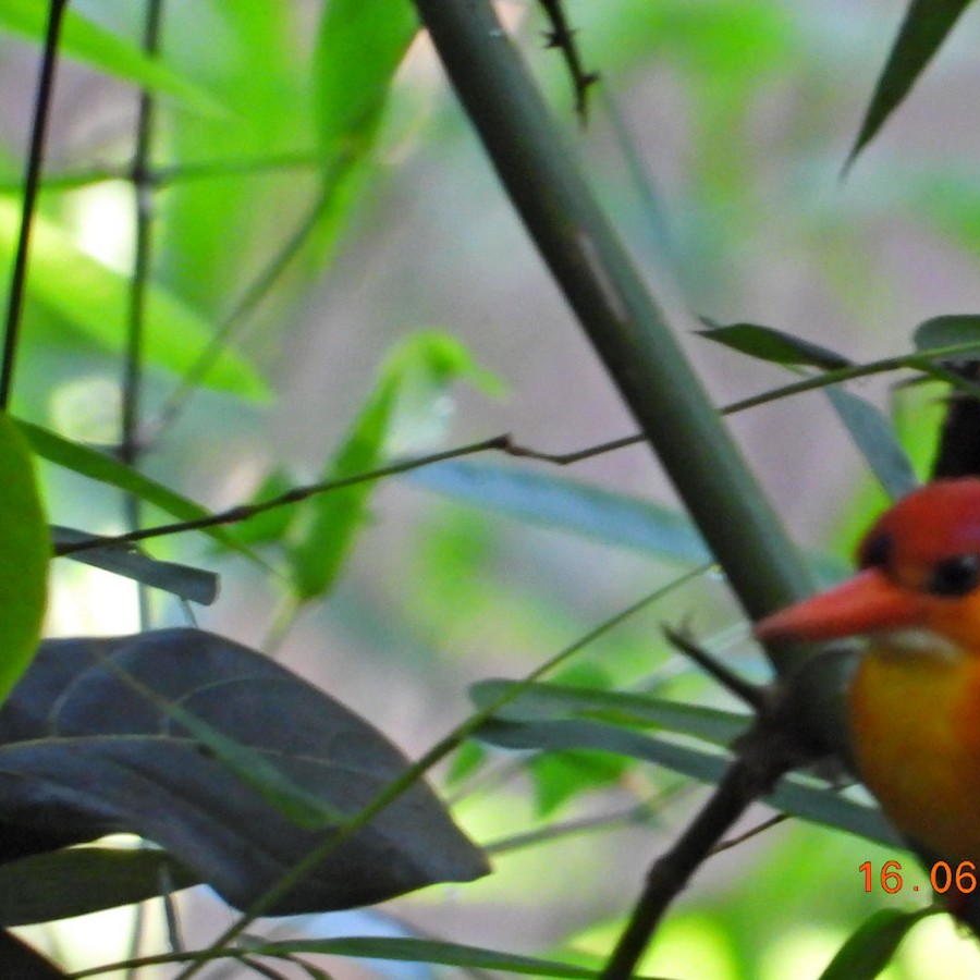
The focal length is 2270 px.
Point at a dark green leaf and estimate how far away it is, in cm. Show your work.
Pixel: (691, 767)
Endpoints: (479, 727), (895, 834)
Span in pixels = √((895 − 479)² + (834 − 727)²) = 430 px
Physical span ≈ 7.4 cm
Distance from the camera = focal length × physical span / span in pixels = 2270 × 7.4 / 430 = 39.1 cm
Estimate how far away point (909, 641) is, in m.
0.419
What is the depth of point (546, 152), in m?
0.382
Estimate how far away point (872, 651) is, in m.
0.415
